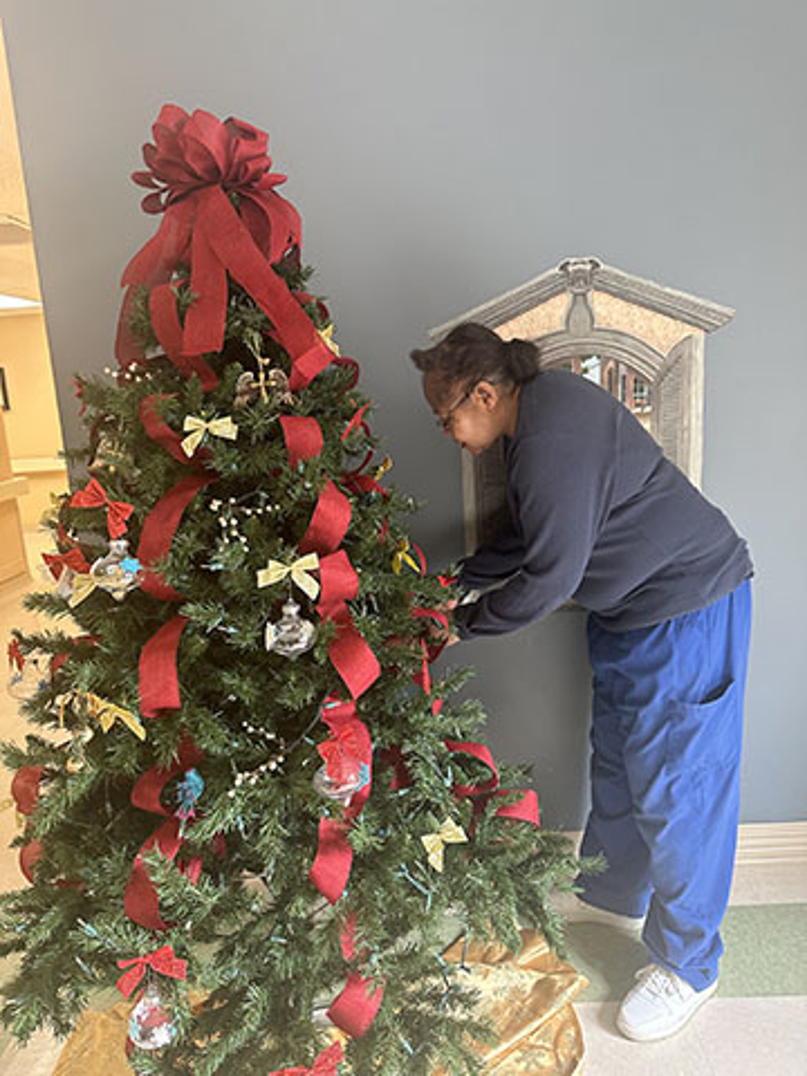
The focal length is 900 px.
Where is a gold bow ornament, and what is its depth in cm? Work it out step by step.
Position in the image: (101, 711)
Edge pixels: (59, 700), (144, 729)
Apparent size = sqrt((144 - 59)**2 + (729 - 700)**2) = 90 px
Physical size ~ 13.0 cm
Distance from the camera = focal length * physical size / apparent size = 900 * 13.0 / 90 = 130.0 cm
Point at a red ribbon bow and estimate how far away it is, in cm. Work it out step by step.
Position in the image: (216, 243)
Edge pixels: (193, 113), (214, 386)
Apparent size = sqrt((214 - 193)**2 + (386 - 113)**2) = 274 px
Physical size ~ 42.2 cm
Distance from the camera = focal length * physical size / apparent size = 900 * 42.2 / 274 = 138.6 cm
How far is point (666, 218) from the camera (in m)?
1.959
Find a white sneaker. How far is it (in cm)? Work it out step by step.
Position in the image: (660, 1005)
Edge pixels: (617, 1025), (716, 980)
Apparent size = sqrt((716 - 617)**2 + (1025 - 980)**2) = 109 px
Physical size ~ 23.1 cm
Distance from the camera = focal length * physical size / apparent size = 900 * 23.1 / 109 = 190.7 cm
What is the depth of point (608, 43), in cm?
186.5
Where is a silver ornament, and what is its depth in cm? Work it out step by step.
Position in the image: (151, 1021)
Edge pixels: (149, 985), (153, 1047)
Apparent size = sqrt((153 - 149)**2 + (1047 - 985)**2) = 62 px
Physical size ~ 9.2 cm
Distance from the camera = focal length * physical size / apparent size = 900 * 9.2 / 62 = 133.5 cm
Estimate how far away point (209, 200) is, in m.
1.377
